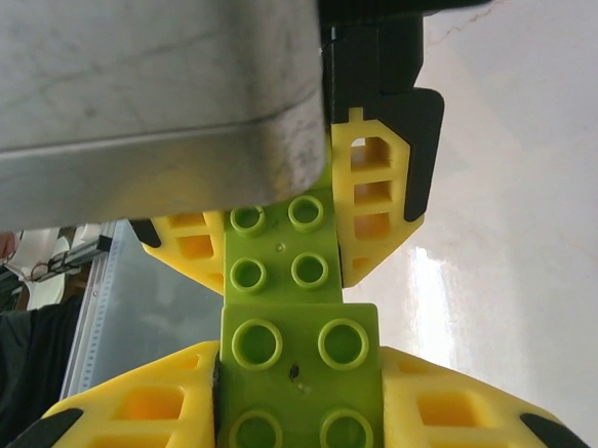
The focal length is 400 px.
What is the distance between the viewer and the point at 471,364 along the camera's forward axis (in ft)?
0.902

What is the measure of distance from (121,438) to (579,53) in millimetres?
362

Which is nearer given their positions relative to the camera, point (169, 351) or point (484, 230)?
point (484, 230)

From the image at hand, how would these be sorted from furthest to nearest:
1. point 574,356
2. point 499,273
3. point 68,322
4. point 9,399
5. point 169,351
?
point 68,322, point 9,399, point 169,351, point 499,273, point 574,356

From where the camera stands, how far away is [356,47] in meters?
0.082

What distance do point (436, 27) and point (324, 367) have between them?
40.6cm

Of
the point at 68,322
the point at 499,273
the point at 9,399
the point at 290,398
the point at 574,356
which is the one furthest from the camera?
the point at 68,322

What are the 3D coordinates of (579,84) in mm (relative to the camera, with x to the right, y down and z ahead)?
(198, -99, 284)

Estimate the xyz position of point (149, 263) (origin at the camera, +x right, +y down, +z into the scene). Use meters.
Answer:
(-0.240, 0.064, 0.641)

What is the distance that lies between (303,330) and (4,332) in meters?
1.103

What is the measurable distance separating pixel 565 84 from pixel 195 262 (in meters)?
0.303

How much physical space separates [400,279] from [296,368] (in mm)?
269

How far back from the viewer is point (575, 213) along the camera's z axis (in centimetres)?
26.1

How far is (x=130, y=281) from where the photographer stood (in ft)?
2.187

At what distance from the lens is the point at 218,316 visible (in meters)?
0.484

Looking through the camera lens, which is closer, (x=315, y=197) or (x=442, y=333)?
(x=315, y=197)

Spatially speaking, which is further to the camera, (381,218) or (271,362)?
(381,218)

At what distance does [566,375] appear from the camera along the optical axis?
0.237 meters

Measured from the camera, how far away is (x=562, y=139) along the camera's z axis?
280 mm

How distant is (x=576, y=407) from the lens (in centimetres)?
23.0

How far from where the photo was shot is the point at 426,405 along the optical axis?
6.8 centimetres

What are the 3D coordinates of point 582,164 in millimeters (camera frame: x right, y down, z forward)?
(188, -40, 267)

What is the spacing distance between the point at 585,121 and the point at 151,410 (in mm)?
319
